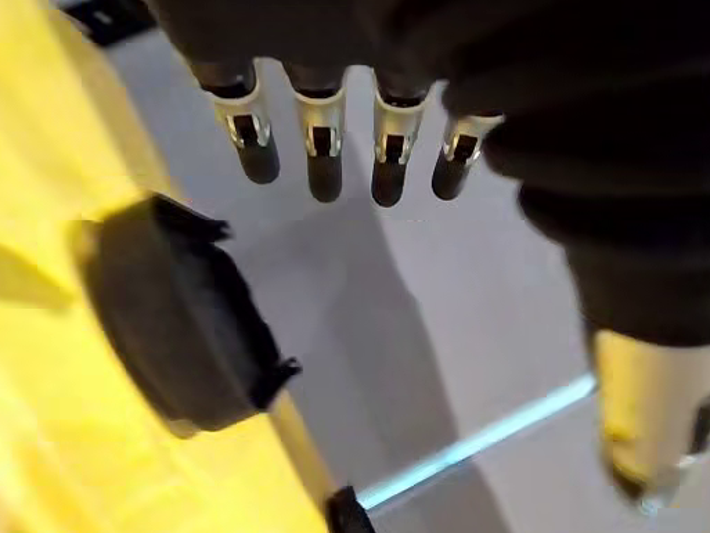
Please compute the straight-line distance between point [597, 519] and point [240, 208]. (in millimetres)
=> They're about 1056 mm apart.
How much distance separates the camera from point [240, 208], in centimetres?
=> It's roughly 80.9 cm from the lens.
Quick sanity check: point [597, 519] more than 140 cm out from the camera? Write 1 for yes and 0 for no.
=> 0
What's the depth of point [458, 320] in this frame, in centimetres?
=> Around 88.8 cm.
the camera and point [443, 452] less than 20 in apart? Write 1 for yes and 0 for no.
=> 0
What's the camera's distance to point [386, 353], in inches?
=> Estimated at 34.1 in.
